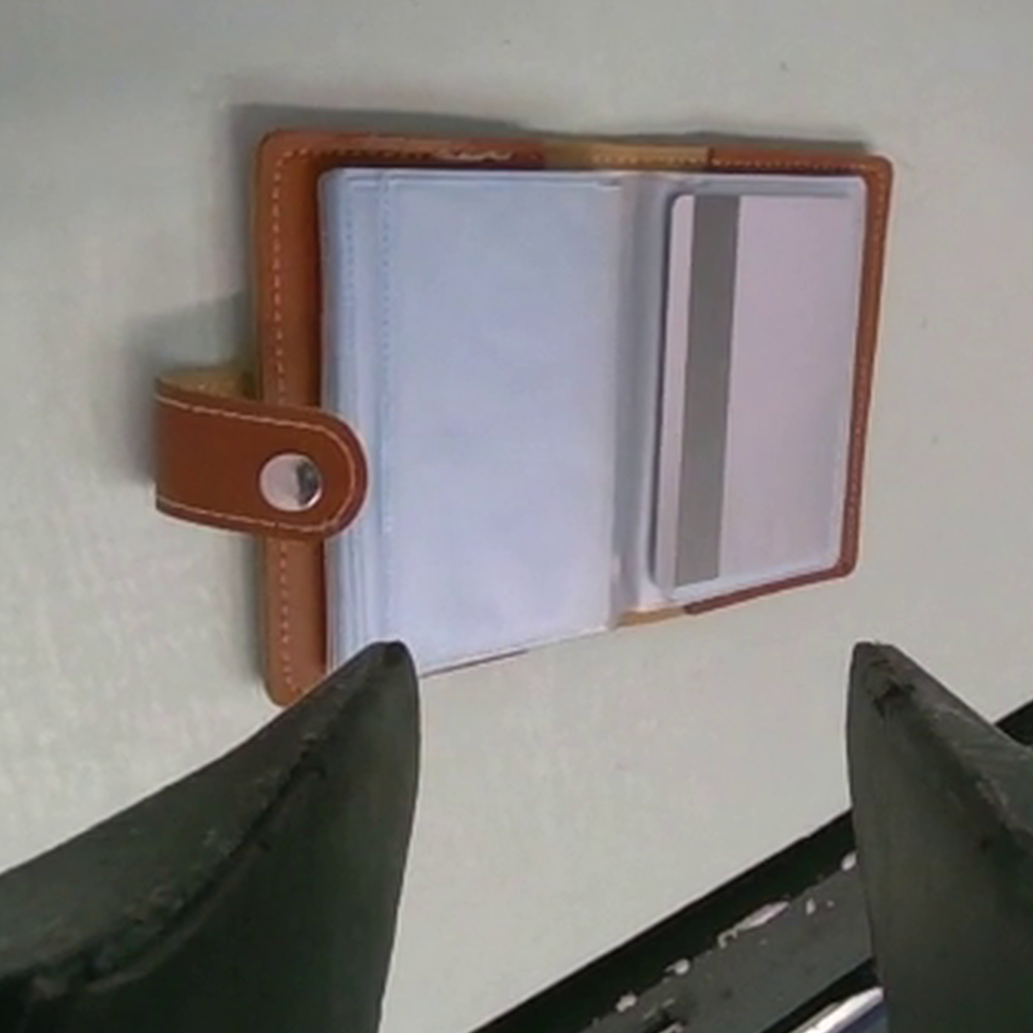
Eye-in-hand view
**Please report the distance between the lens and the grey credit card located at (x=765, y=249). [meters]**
0.29

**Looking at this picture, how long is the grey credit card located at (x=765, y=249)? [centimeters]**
9

